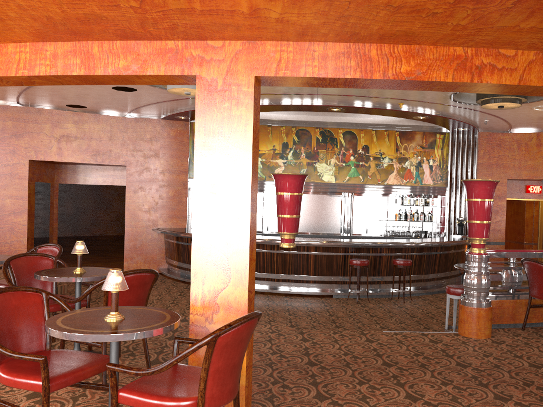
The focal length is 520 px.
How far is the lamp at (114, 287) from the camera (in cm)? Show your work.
Opposite edges: (114, 268), (114, 322)
Physical size: about 27.0 cm
Size in pixels = 322 - 268 = 54 px
Depth = focal length * physical size / size in pixels = 520 * 27.0 / 54 = 260.0 cm
